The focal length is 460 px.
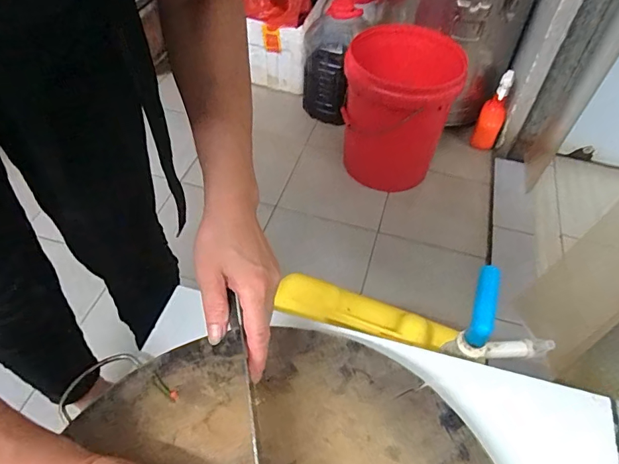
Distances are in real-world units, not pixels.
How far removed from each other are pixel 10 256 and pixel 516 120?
1428 mm

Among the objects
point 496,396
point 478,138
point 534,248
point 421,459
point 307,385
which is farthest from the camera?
point 478,138

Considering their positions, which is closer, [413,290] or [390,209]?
[413,290]

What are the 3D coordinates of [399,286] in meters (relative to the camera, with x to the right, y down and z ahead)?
(0.239, 0.142, 1.192)

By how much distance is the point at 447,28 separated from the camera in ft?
4.449

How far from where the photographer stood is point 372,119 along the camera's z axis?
1.190m

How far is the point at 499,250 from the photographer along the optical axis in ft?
4.628

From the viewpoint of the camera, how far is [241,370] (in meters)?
0.441

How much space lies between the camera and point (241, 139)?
411 millimetres

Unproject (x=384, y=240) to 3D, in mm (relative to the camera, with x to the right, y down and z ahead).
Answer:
(218, 24, 1306)

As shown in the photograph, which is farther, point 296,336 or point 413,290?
point 413,290

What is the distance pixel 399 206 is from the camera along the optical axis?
56.41 inches

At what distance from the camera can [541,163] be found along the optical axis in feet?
4.551

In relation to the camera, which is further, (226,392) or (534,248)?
(534,248)

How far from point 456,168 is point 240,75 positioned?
49.78 inches

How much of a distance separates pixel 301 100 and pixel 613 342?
1324 millimetres

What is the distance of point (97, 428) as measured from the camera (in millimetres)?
406

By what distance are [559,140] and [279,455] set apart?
1298 mm

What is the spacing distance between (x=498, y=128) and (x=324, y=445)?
1397 millimetres

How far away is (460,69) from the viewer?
4.128 feet

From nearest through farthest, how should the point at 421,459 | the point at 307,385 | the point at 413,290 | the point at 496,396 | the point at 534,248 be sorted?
the point at 421,459, the point at 307,385, the point at 496,396, the point at 413,290, the point at 534,248

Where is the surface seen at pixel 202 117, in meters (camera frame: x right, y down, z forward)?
(-0.096, -0.103, 0.413)

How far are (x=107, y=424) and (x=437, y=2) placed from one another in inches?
54.94
